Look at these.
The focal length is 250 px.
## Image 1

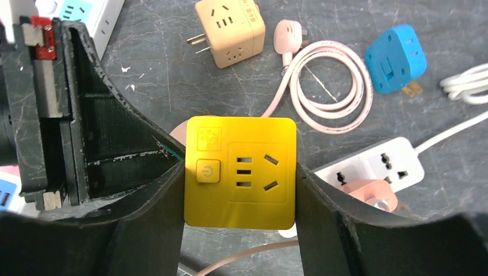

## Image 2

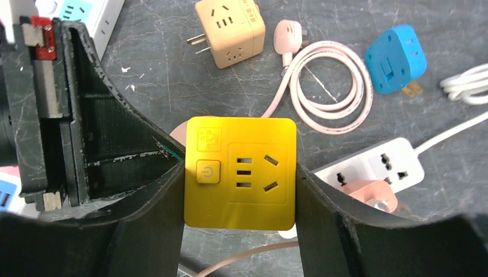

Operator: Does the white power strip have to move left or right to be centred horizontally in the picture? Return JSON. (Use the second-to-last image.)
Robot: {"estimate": "left"}
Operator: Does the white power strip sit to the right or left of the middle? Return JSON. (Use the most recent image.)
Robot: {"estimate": "right"}
